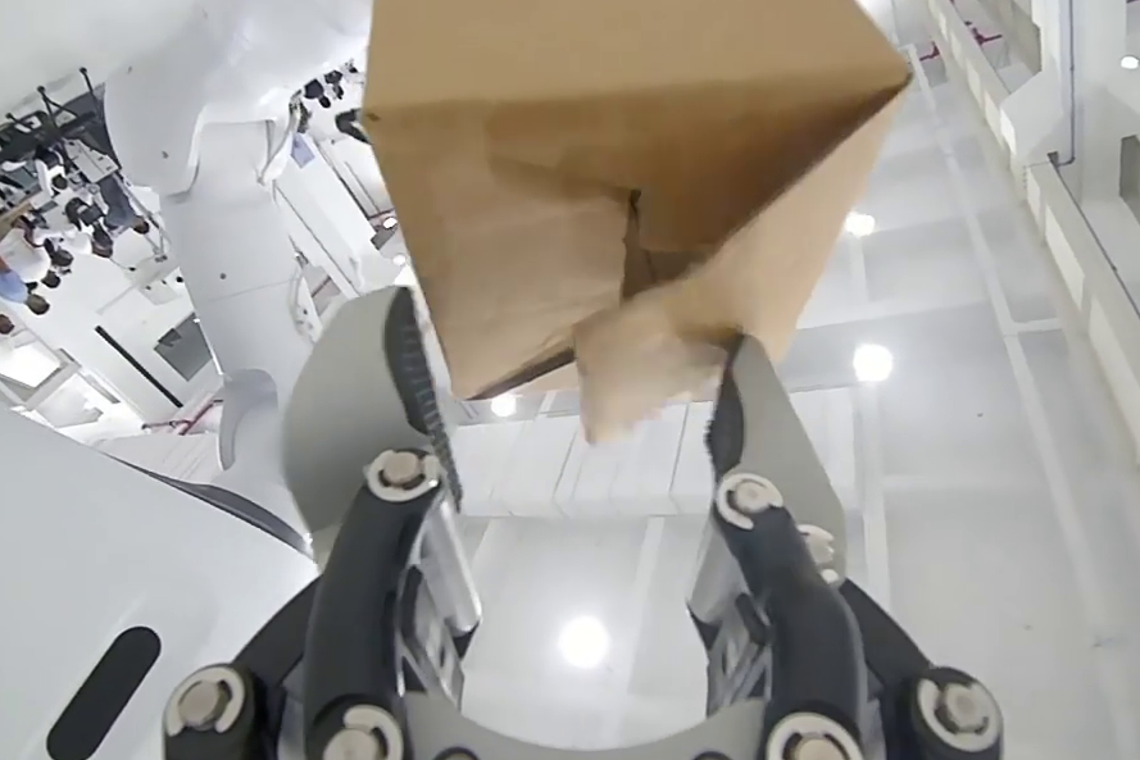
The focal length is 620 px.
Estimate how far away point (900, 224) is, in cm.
680.1
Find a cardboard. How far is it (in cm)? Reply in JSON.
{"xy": [626, 114], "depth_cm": 9.0}
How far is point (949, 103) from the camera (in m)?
7.276
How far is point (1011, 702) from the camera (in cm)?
425.5
